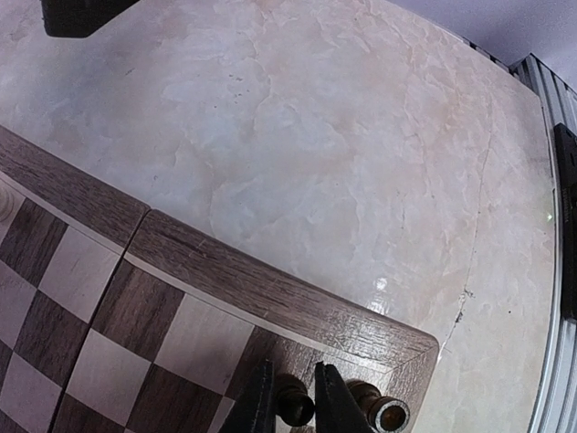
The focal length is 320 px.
**Pixel column 66, row 23 is how far from the camera (cm)?**
6.4 cm

**Along the viewing direction, how far away is pixel column 96, row 116 (cm)?**
15.8 cm

**what is distance of pixel column 415, row 160 to the camera
In cm, please.**
19.0 cm

**Tell me whether pixel column 401, row 125 is closer to the camera than pixel column 114, row 117. Yes or no?**
no

